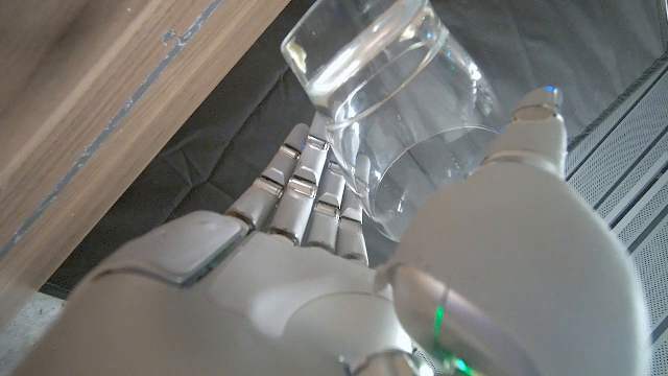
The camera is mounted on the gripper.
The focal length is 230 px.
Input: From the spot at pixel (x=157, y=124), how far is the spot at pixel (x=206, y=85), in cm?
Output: 10.7
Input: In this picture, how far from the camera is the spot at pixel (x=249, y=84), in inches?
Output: 18.9
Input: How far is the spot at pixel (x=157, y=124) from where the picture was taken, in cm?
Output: 34.4
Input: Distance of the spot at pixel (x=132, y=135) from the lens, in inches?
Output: 11.5
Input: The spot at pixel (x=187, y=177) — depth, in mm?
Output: 502
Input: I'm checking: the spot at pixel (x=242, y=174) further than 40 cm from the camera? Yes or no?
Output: Yes
